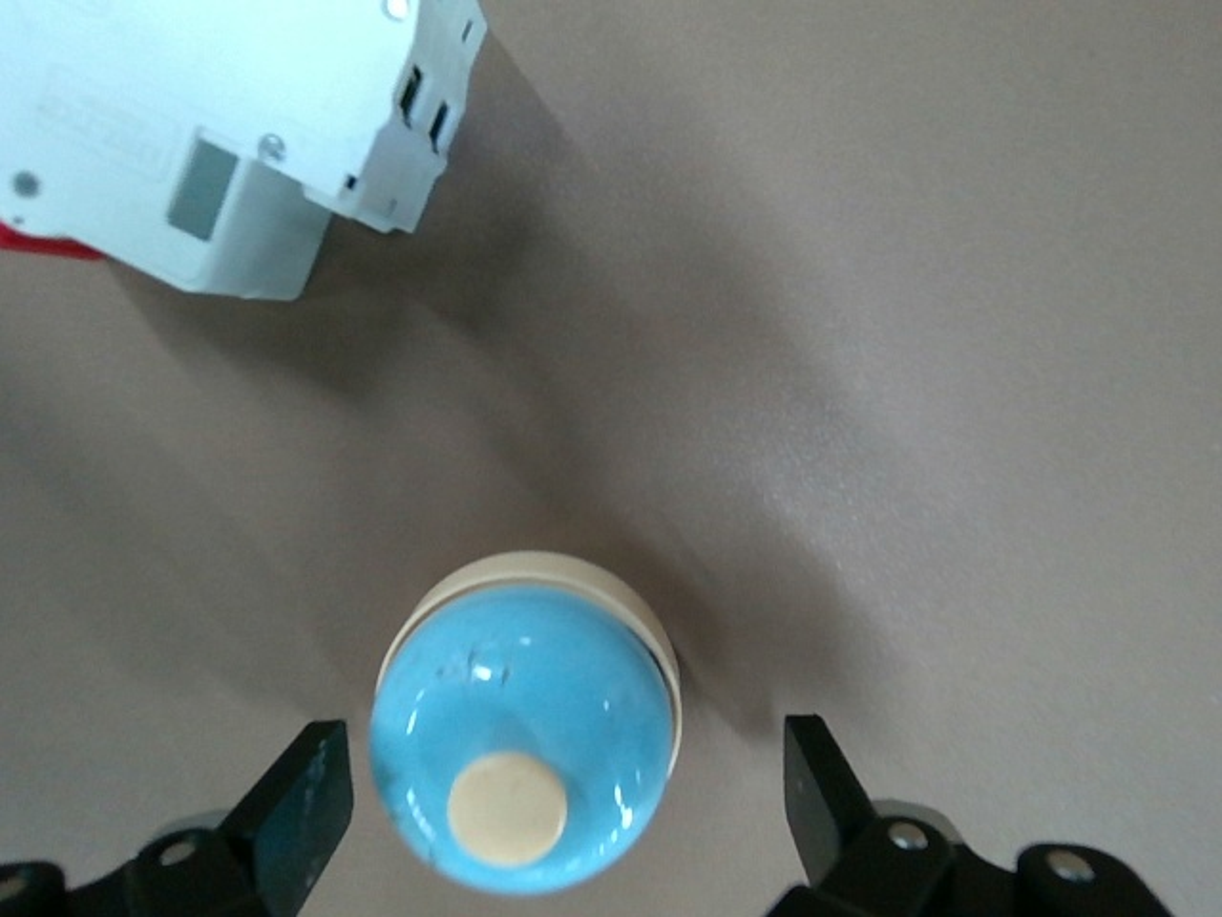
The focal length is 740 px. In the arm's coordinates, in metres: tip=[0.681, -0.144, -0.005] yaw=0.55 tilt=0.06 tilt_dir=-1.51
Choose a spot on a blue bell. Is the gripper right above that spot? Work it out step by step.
Blue bell: pixel (520, 719)
Where the gripper would land: (566, 730)
Offset right in the image ≈ -0.005 m
Offset up in the image ≈ 0.023 m
Image right, in the arm's axes = (cos(yaw), sin(yaw)) = (cos(0.55), sin(0.55)) = (0.853, 0.523)
Image up, in the arm's axes = (-sin(yaw), cos(yaw)) = (-0.523, 0.853)
Move = offset right × image right + offset up × image up = -0.005 × (0.853, 0.523) + 0.023 × (-0.523, 0.853) = (-0.016, 0.017) m
Target = tip + move = (0.681, -0.144) + (-0.016, 0.017) = (0.665, -0.127) m
Length of the move = √((-0.016)² + 0.017²) = 0.023 m
Lined up (within 0.02 m)? 0.023 ≥ 0.02, so no
